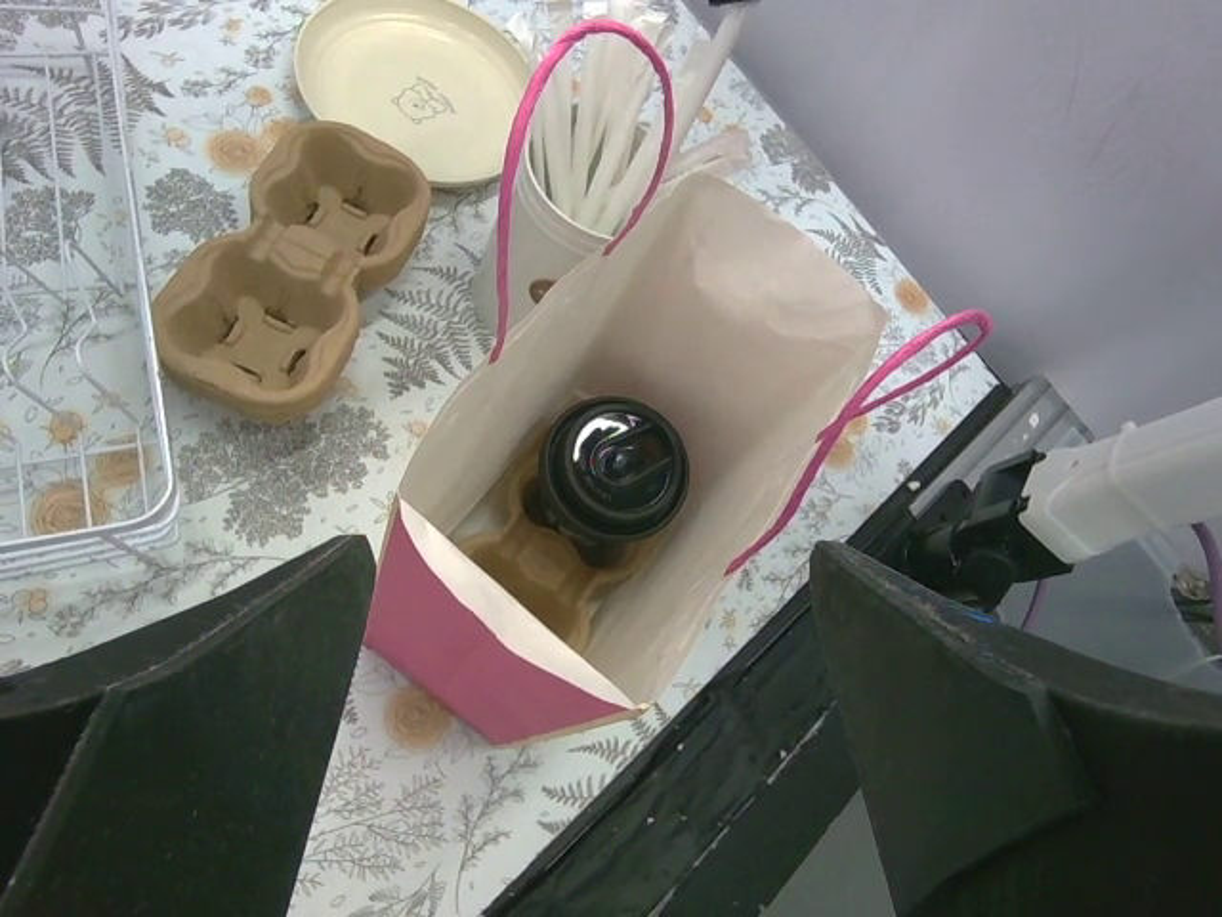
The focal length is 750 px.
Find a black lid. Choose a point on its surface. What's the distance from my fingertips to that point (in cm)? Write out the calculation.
Where the fingertips would meet: at (589, 556), depth ≈ 14.9 cm
Black lid: at (613, 463), depth ≈ 42.8 cm
Ahead = object depth − fingertip depth = 42.8 − 14.9 = 27.9 cm
Right of the fingertips ≈ 1.1 cm
Down from the fingertips ≈ -1.9 cm
Straight-line distance = √(ahead² + right² + down²) = √(27.9² + 1.1² + (-1.9)²) = 28.0 cm
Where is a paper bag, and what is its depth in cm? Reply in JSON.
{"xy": [718, 319], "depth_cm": 38.6}
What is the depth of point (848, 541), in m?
0.626
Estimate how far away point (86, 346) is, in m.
0.470
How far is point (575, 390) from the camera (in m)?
0.485
